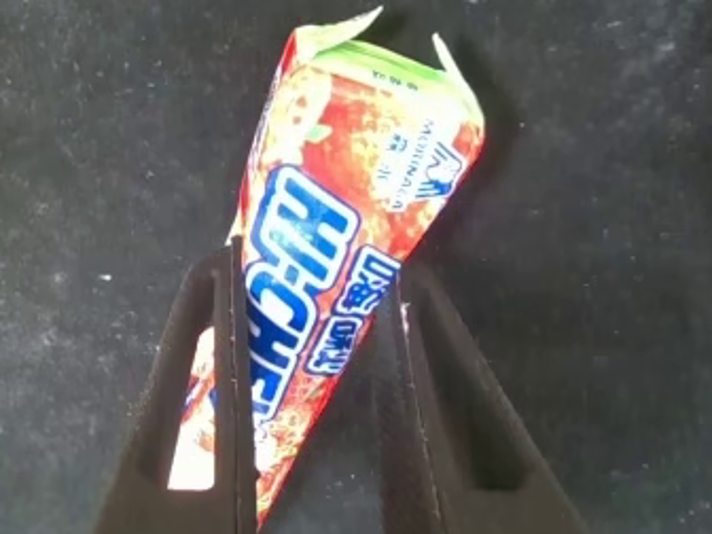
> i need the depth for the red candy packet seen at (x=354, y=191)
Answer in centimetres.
10 centimetres
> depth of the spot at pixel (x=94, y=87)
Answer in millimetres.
104 millimetres
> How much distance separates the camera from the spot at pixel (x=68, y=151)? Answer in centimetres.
11 centimetres
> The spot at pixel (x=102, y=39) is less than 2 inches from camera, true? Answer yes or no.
no
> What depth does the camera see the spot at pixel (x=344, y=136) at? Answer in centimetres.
10 centimetres
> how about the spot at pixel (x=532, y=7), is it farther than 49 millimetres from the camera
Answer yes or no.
yes
